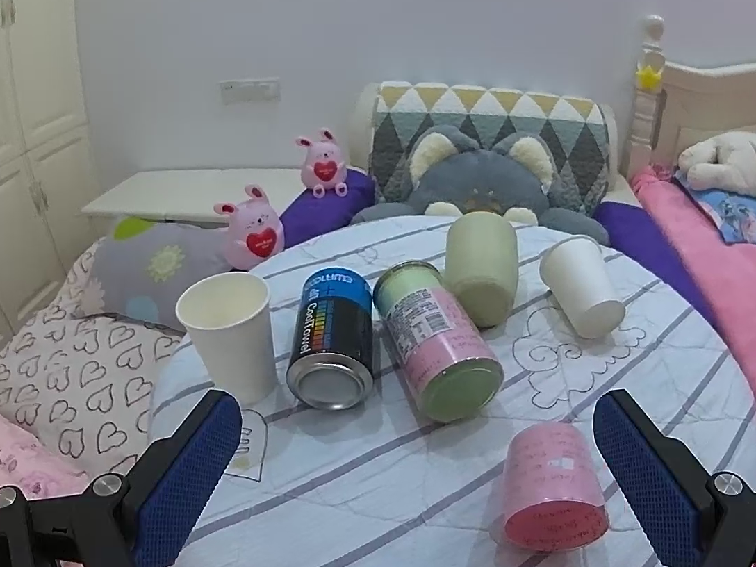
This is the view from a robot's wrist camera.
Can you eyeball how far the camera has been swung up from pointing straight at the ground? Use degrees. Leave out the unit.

56

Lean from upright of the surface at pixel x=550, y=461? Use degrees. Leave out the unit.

70

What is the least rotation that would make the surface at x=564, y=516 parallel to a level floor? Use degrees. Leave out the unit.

81

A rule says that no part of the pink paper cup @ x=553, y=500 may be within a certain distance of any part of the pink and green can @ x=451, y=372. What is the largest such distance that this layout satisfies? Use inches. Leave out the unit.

2.1

